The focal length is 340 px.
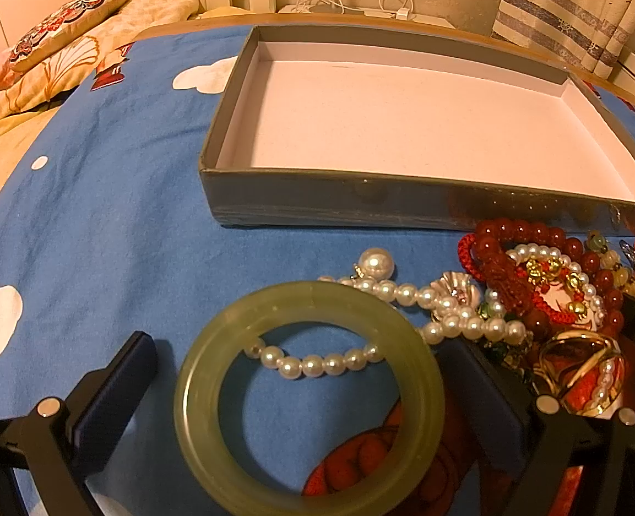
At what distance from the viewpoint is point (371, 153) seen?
170 millimetres

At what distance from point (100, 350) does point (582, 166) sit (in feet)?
0.988

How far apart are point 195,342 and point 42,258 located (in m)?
0.106

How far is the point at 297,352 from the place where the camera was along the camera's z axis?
114 millimetres

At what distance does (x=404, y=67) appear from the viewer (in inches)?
9.11

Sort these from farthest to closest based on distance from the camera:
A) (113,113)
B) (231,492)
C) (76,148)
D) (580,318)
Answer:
(113,113), (76,148), (580,318), (231,492)

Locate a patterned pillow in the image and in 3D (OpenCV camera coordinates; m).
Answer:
(68,16), at (-0.557, -0.541, 0.460)

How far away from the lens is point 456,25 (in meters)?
0.824

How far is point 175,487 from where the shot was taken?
0.277ft

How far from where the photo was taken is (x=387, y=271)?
0.125 metres

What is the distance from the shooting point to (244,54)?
0.182m

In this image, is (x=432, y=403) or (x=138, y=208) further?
(x=138, y=208)

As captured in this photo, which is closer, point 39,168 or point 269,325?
point 269,325

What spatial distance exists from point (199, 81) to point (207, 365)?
0.681 ft

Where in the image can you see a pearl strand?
(406,294)

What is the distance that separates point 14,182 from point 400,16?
88.9 centimetres

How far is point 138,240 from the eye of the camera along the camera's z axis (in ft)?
0.443

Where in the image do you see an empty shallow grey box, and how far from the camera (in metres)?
(410, 208), 0.132 metres

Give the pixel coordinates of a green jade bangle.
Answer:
(309,407)

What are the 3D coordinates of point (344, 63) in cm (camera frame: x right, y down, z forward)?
(2.2, -14.7, 22.9)

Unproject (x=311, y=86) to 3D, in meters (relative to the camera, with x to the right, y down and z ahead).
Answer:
(-0.003, -0.115, 0.207)
